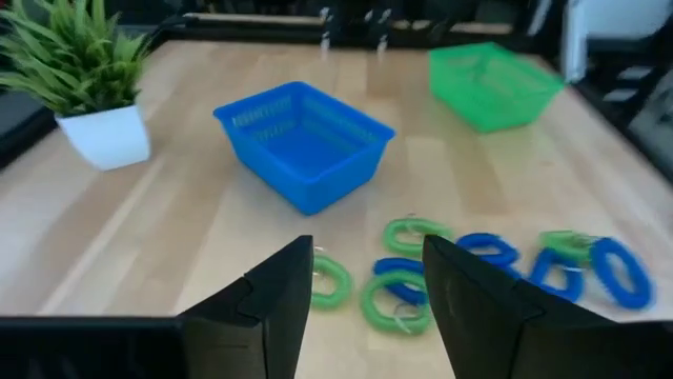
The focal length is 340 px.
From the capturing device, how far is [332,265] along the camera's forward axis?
279mm

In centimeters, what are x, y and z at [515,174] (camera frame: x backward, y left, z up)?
(-38.7, -20.2, 2.2)

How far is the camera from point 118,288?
0.268 meters

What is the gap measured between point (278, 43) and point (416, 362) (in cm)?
64.8

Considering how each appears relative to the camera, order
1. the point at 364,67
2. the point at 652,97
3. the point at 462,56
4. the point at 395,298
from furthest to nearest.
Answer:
the point at 652,97, the point at 364,67, the point at 462,56, the point at 395,298

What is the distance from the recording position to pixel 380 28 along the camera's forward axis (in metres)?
0.659

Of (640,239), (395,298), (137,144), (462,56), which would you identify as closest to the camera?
(395,298)

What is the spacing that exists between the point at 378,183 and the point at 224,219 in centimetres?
16.2

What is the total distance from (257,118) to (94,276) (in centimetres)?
22.0

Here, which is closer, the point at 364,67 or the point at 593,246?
the point at 593,246

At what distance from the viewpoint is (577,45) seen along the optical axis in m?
0.591

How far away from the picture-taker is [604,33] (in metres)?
0.711

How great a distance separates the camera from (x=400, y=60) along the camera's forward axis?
63.7cm

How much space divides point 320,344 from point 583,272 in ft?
0.744

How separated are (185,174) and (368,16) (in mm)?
478

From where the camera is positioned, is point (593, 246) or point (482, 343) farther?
point (593, 246)

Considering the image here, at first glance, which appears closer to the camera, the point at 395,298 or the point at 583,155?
the point at 395,298

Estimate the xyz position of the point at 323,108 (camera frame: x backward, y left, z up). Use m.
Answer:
(-0.400, 0.019, 0.099)

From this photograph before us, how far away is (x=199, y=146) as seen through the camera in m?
0.415

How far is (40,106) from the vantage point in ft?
1.428

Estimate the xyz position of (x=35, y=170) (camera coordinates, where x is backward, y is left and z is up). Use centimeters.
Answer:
(-37.4, 33.8, 2.6)

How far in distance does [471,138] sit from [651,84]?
0.535 m

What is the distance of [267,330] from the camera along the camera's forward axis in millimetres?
57
